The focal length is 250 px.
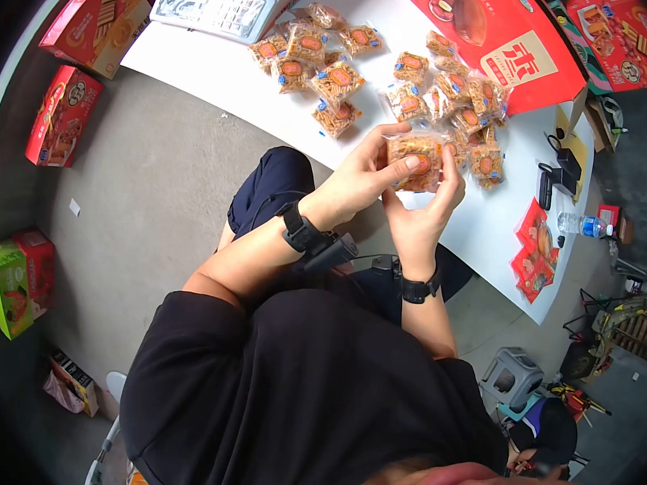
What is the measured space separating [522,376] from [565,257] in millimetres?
913

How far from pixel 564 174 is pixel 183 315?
3.064 feet

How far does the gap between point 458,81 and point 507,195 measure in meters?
0.315

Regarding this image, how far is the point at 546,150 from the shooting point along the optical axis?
19.28 inches

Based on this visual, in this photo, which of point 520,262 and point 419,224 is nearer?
point 419,224

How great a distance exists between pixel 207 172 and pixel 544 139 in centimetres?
115.3

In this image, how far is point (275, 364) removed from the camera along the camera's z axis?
0.565 feet

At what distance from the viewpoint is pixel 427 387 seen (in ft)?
0.633

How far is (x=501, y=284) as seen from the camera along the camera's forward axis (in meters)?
0.535

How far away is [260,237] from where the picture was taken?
0.284m

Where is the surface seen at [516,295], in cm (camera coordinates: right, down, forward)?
(56.2, 16.3, 55.8)

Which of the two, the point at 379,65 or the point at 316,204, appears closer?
the point at 316,204

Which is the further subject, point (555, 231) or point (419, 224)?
point (555, 231)

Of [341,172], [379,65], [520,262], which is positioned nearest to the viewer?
[341,172]

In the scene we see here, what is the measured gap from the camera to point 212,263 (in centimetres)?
29.6

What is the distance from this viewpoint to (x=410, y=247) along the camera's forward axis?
0.288 metres

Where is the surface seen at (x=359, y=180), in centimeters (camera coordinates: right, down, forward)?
(3.7, -6.4, 24.9)

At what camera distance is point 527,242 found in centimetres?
50.5

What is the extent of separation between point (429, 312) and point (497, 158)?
0.343 meters

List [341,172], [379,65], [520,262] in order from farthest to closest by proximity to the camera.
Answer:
[520,262], [379,65], [341,172]

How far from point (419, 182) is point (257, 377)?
27.3cm

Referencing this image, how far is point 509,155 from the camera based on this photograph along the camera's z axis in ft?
1.550

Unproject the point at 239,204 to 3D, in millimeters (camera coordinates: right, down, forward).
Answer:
(-227, -100, 635)
